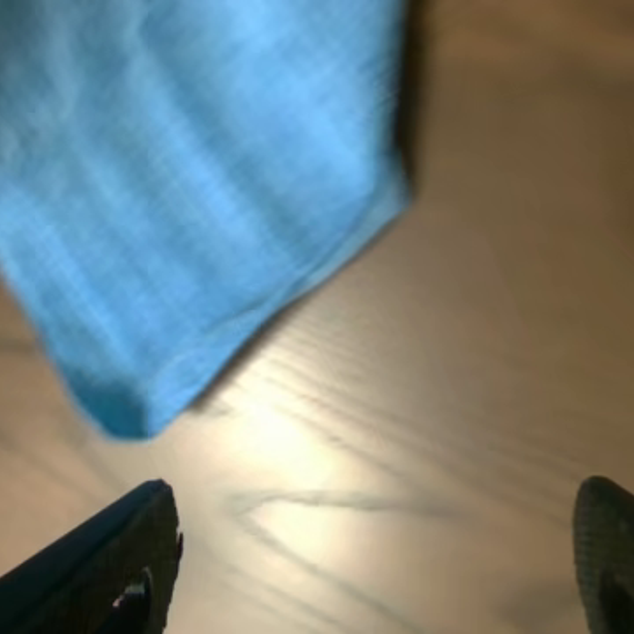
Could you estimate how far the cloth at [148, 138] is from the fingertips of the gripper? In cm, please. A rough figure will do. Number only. 22
